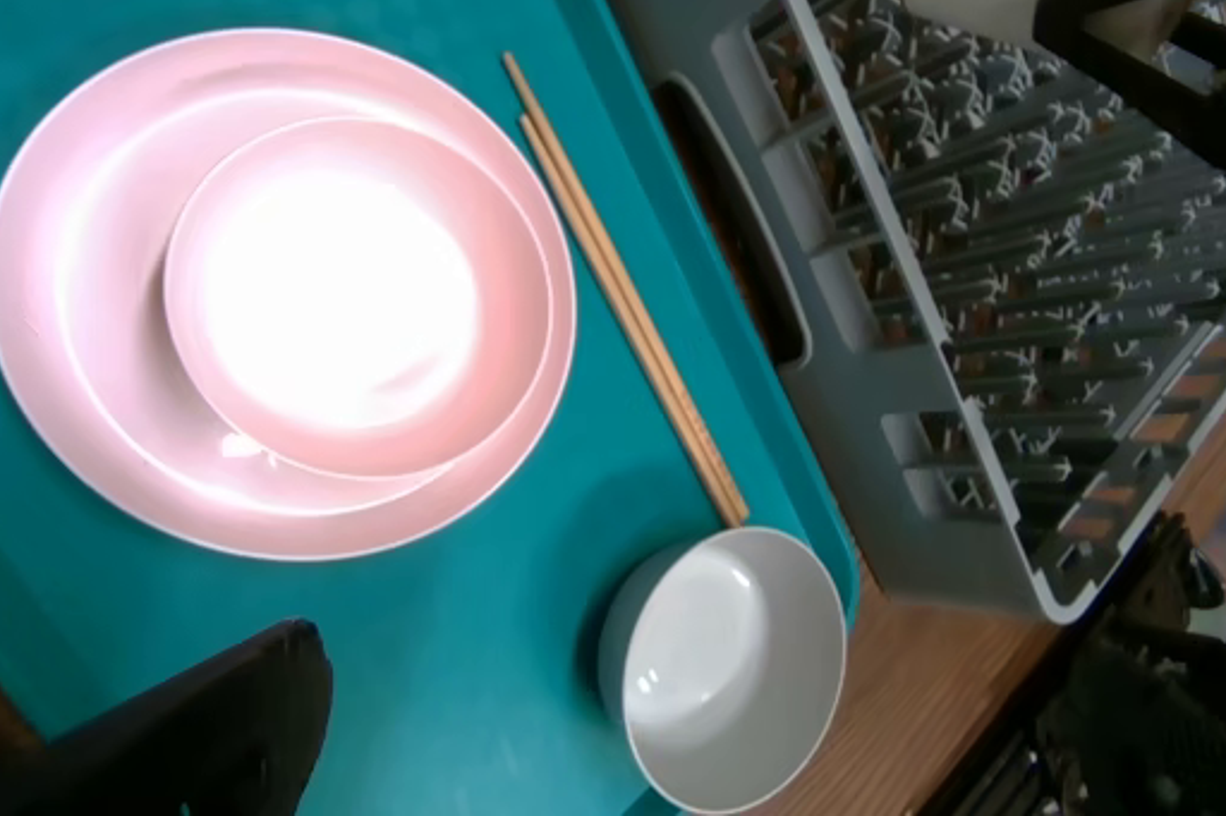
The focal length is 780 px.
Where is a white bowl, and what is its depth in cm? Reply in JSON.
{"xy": [726, 620], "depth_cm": 38.2}
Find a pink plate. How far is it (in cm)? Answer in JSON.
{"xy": [118, 154], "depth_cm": 24.8}
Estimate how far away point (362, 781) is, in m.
0.29
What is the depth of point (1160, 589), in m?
0.56
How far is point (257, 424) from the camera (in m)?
0.25
